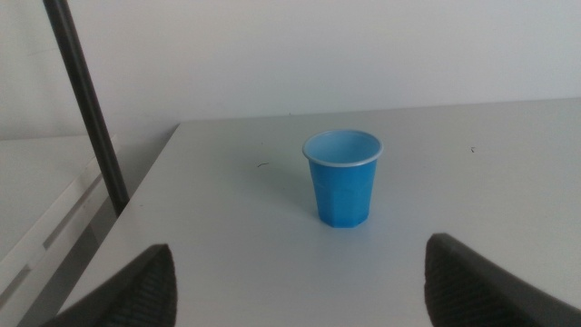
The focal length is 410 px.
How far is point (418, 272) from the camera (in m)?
0.332
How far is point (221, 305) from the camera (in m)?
0.319
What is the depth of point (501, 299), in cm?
8.2
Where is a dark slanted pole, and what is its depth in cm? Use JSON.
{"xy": [88, 104], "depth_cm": 45.4}
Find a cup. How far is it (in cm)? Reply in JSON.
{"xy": [342, 177], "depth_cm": 35.2}
